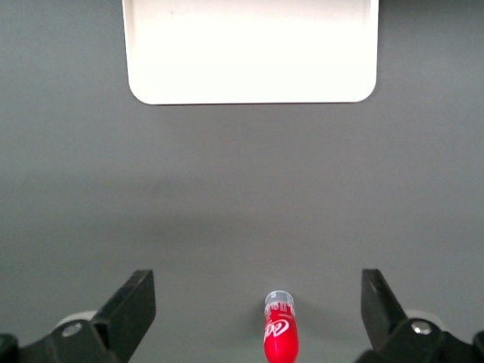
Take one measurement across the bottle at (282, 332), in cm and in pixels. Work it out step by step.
True size ≈ 4.8 cm
Edges: (265, 332), (297, 332)
Size in the image = 297 - 265 = 32 px
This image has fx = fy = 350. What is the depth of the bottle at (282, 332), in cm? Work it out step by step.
Distance from the camera = focal length × true size / size in the image = 350 × 4.8 / 32 = 52.5 cm
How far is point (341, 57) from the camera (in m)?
0.542
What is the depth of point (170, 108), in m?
0.547
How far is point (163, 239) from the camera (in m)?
0.586
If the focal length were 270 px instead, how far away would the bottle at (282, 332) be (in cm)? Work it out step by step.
Distance from the camera = focal length × true size / size in the image = 270 × 4.8 / 32 = 40.5 cm
